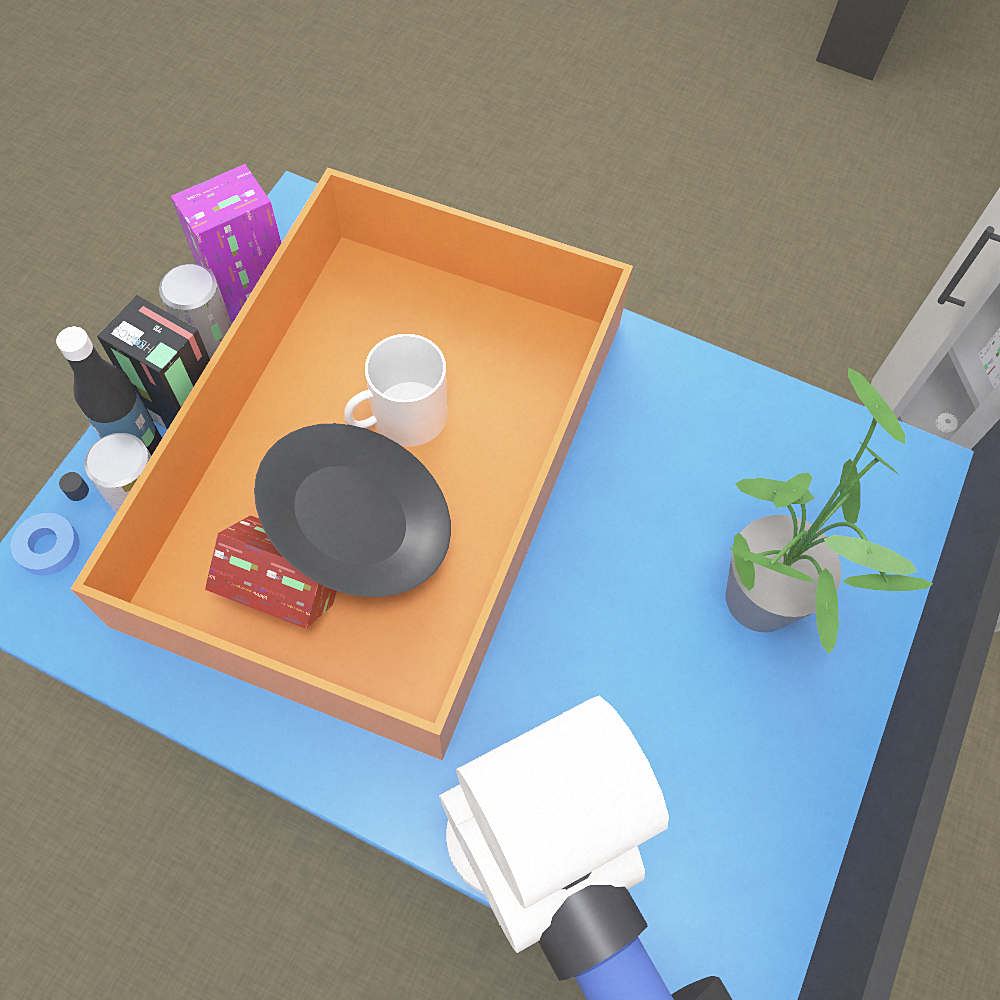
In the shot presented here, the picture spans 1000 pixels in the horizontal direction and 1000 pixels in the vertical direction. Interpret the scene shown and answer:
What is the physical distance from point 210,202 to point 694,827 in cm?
87.4

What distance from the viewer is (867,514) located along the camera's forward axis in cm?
121.8

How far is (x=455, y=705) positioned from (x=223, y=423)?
0.457 metres

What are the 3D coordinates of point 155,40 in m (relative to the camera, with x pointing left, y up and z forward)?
(0.811, 1.082, 2.405)

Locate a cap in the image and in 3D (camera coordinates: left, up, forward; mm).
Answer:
(73, 486), at (492, 16, 1177)

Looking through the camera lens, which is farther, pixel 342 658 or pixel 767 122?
pixel 767 122

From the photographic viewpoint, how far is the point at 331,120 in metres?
2.311

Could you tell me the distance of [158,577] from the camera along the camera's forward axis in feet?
3.791

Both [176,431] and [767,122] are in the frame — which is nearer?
[176,431]

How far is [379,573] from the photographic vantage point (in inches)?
43.01

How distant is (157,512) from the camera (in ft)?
3.707

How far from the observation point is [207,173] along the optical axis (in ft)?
7.331

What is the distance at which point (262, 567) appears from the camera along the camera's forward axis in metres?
1.070

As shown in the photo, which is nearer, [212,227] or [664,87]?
[212,227]

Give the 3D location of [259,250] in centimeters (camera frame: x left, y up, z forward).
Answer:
(29.0, 30.1, 123.4)

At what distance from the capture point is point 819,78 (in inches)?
94.94

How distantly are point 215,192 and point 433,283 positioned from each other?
0.299m

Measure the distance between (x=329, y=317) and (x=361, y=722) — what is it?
1.756 ft
